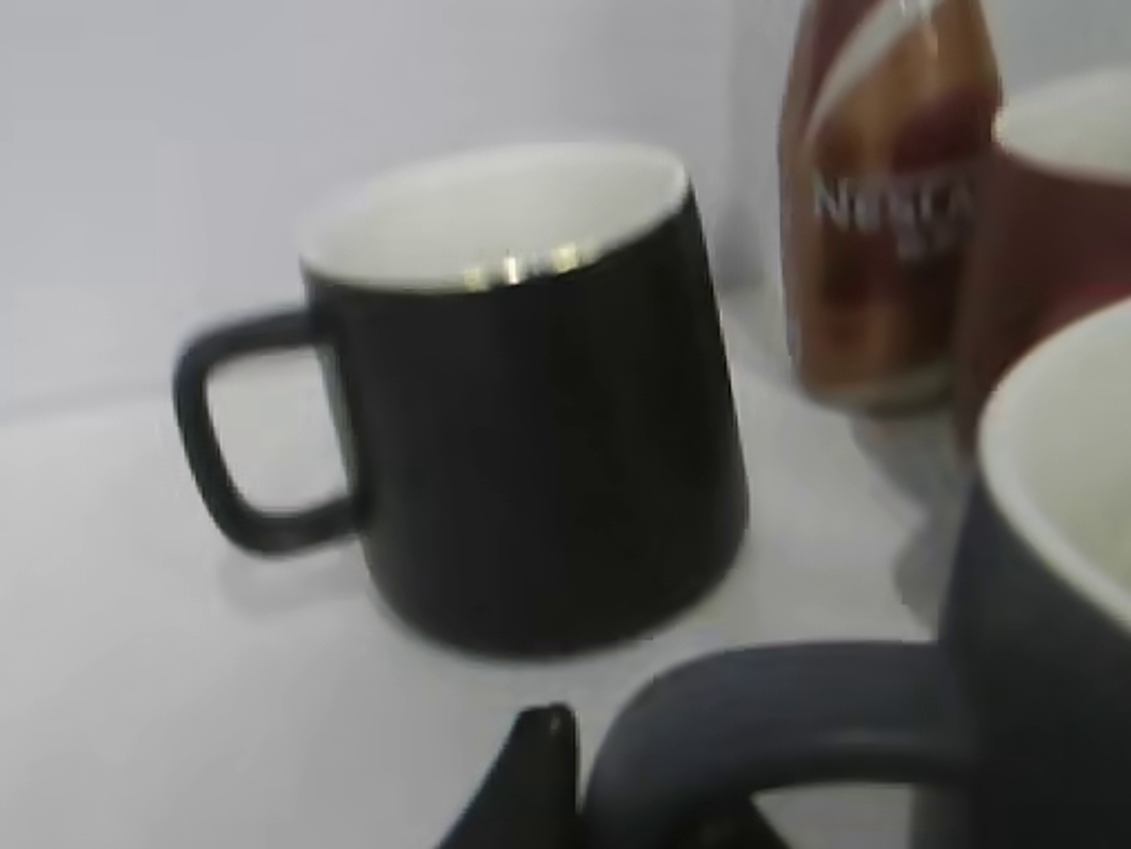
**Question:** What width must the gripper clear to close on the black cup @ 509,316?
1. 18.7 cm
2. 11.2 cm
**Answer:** 2

